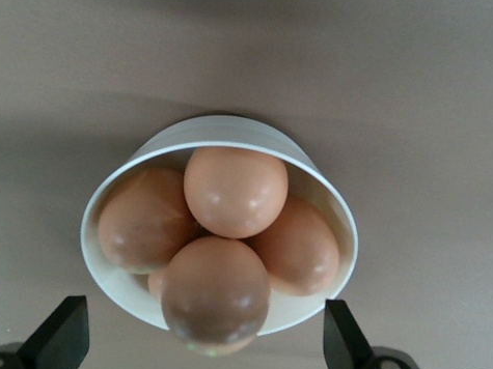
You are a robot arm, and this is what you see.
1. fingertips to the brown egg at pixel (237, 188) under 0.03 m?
No.
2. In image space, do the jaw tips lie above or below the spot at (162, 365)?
Above.
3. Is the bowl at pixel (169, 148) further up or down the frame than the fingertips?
Up.
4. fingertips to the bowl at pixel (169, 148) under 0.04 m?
No.
